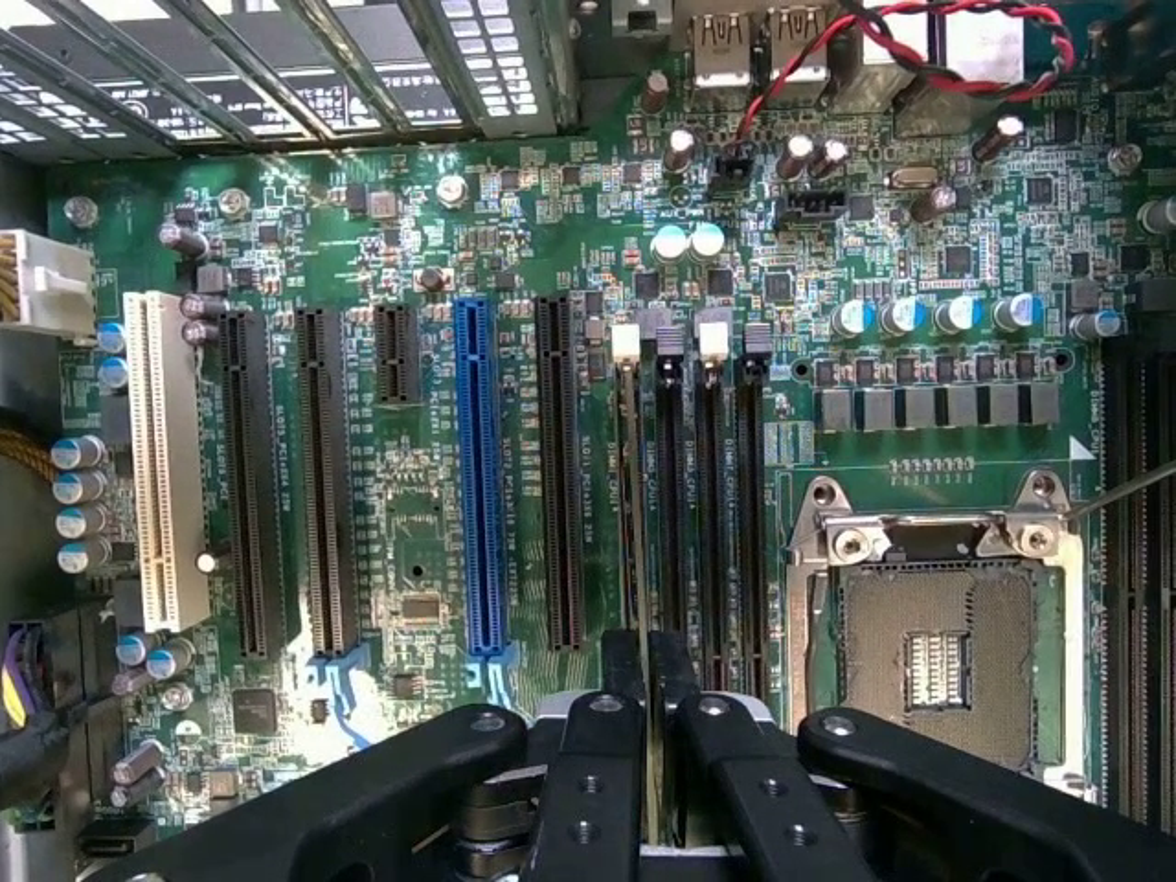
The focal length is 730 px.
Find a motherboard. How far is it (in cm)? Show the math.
Pixel: (474, 408)
Edges: (95, 466), (1103, 431)
Size in pixels = sqrt((1103 - 95)^2 + (466 - 431)^2) = 1009 px
Physical size: about 26.8 cm
Depth = focal length * physical size / size in pixels = 730 * 26.8 / 1009 = 19.4 cm
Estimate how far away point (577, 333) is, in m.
0.19
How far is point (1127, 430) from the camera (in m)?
0.18
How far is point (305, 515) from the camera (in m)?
0.19
